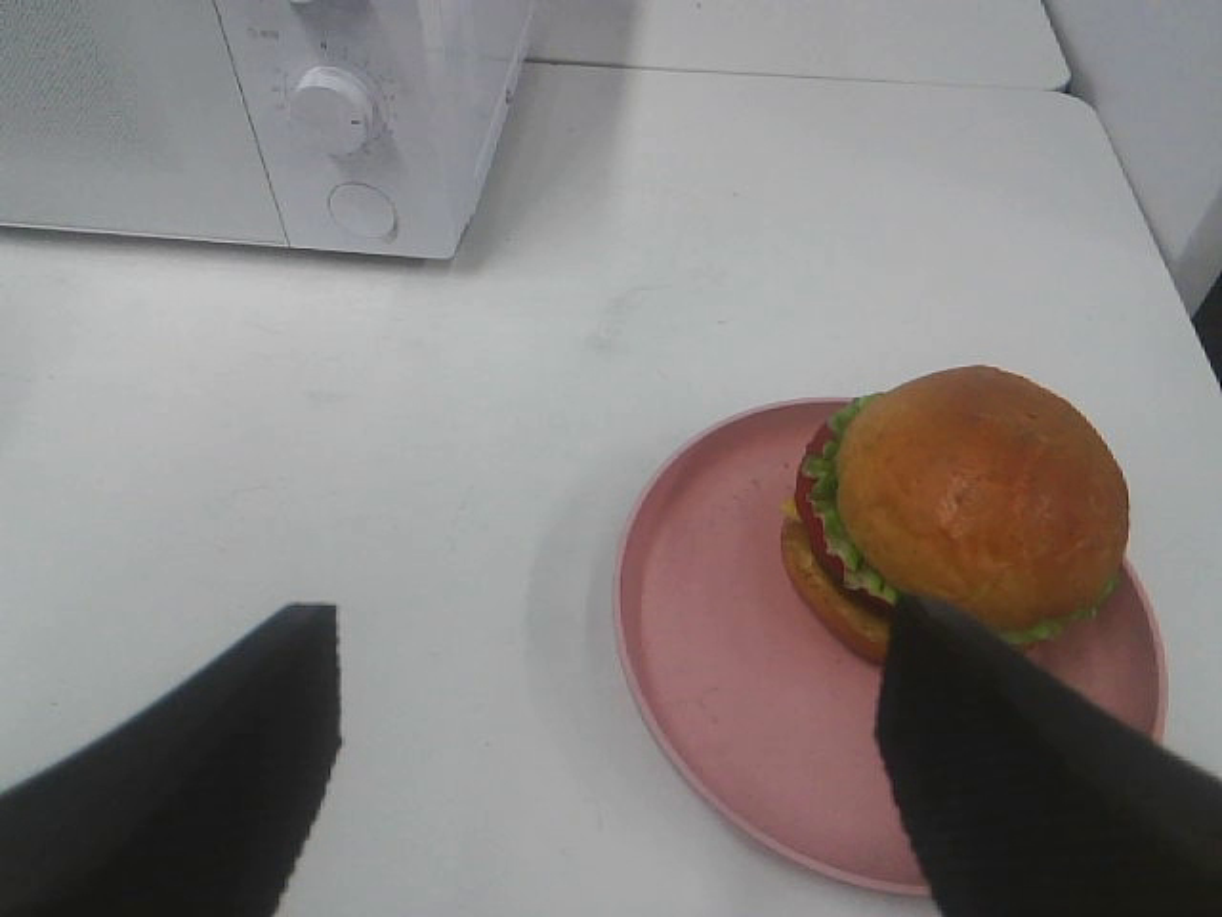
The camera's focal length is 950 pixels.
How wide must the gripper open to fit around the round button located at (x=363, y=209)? roughly 3.5 cm
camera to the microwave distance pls roughly 44.6 cm
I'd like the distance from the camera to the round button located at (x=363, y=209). roughly 50.2 cm
